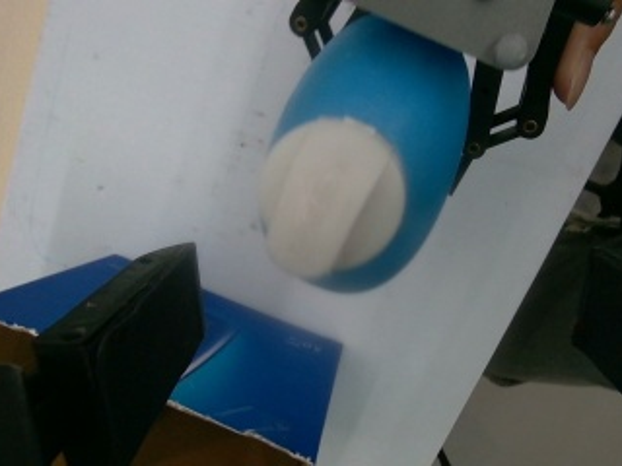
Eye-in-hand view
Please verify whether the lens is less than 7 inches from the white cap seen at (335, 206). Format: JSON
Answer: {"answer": true}
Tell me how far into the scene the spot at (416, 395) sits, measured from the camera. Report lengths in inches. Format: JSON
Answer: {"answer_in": 16.3}
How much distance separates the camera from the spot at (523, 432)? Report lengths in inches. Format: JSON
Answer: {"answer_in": 45.9}
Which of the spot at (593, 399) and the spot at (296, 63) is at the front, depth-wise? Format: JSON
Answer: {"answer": "spot at (296, 63)"}
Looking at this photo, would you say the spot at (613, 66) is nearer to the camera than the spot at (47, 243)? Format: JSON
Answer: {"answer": true}
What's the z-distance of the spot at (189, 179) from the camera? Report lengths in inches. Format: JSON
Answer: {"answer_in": 16.1}
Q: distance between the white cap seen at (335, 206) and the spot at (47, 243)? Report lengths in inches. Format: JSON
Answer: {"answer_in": 17.4}
